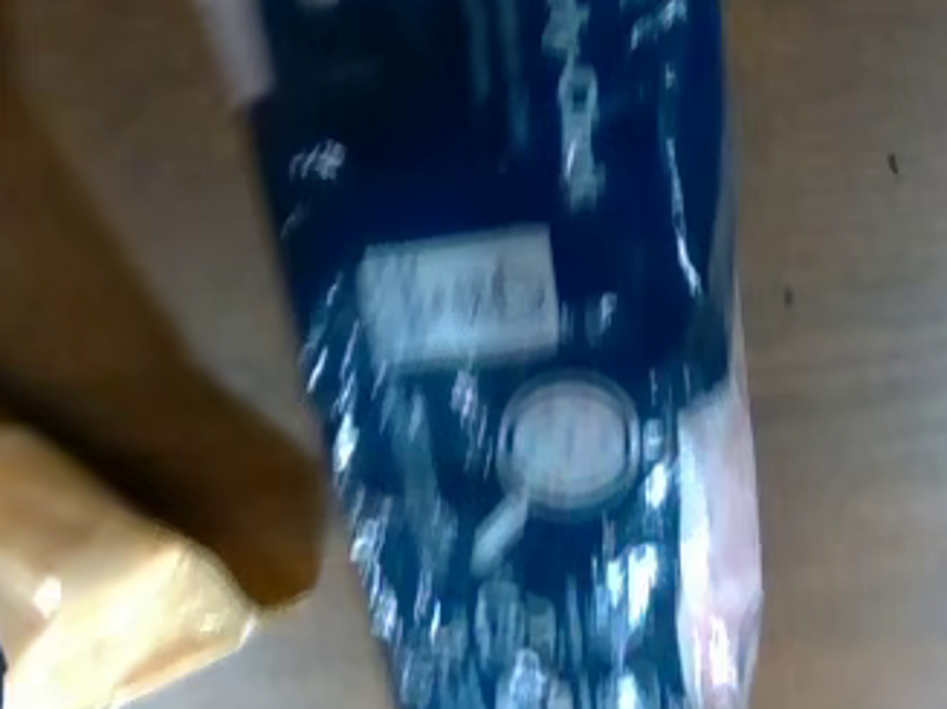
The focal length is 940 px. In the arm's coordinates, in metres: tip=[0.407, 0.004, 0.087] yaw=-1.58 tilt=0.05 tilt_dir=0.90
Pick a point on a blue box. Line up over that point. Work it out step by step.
Blue box: at (525, 325)
Where the gripper would land: (529, 501)
Error right in the image ≈ 0.000 m
Error up in the image ≈ 0.025 m
Image right, in the arm's axes = (cos(yaw), sin(yaw)) = (cos(-1.58), sin(-1.58)) = (-0.009, -1.000)
Image up, in the arm's axes = (-sin(yaw), cos(yaw)) = (1.000, -0.009)
Move = error right · image right + error up · image up = 0.000 · (-0.009, -1.000) + 0.025 · (1.000, -0.009) = (0.025, 0.000) m
Goal = tip + move = (0.407, 0.004) + (0.025, 0.000) = (0.432, 0.004) m
Distance to move = √(0.025² + 0.000²) = 0.025 m
Lined up to begin with (within 0.02 m)? 0.025 ≥ 0.02, so no
